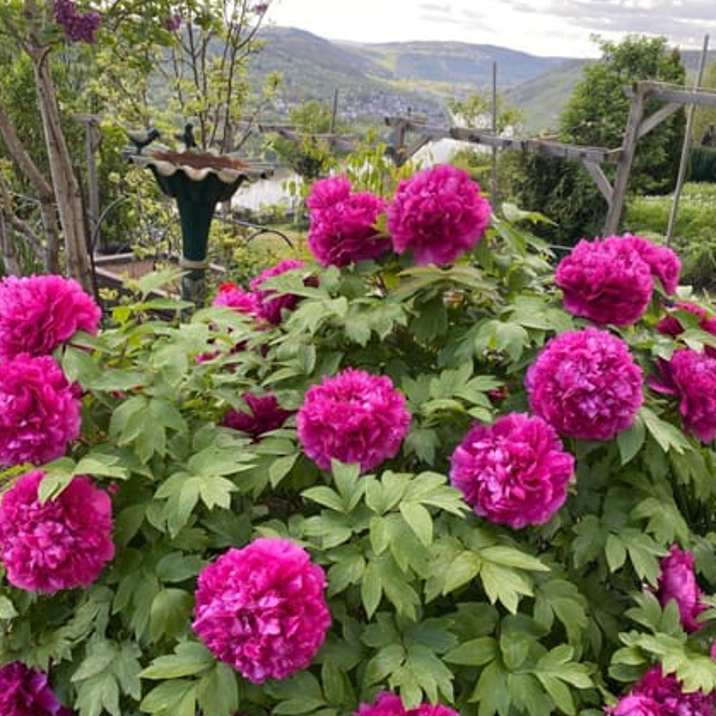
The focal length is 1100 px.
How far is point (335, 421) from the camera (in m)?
1.414
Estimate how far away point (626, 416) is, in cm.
144.6
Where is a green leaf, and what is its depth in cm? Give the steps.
Location: (181, 662)
Opposite edges: (140, 674), (212, 653)
Size in pixels = sqrt((212 - 140)^2 + (674 - 653)^2) = 75 px
Physical size: about 9.2 cm
Distance = focal length * physical size / size in pixels = 1100 * 9.2 / 75 = 134.9 cm
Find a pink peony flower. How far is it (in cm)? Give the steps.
Location: (262, 609)
Opposite edges: (257, 539), (269, 677)
Size in pixels = sqrt((269 - 257)^2 + (677 - 539)^2) = 139 px
Physical size: about 16.6 cm
Distance = focal length * physical size / size in pixels = 1100 * 16.6 / 139 = 131.4 cm
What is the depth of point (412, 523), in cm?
134.3
